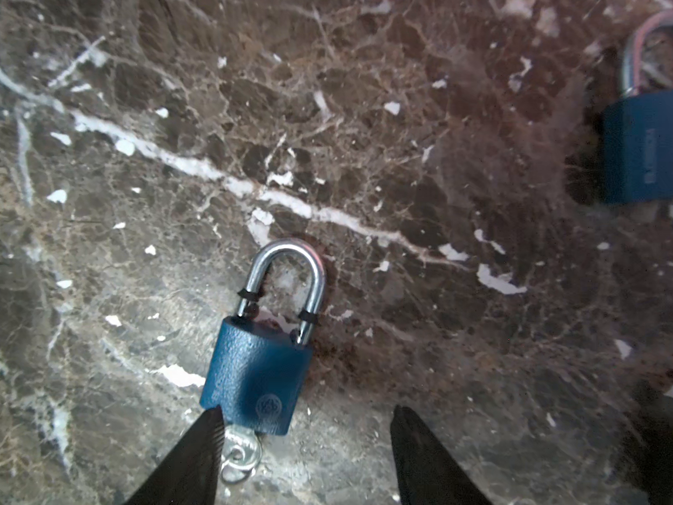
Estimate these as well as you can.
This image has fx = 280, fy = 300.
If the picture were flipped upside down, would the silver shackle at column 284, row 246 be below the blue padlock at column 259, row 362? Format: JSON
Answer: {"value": "yes"}
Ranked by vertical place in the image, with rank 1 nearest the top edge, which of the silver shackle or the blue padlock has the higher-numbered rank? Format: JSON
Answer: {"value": "the blue padlock"}
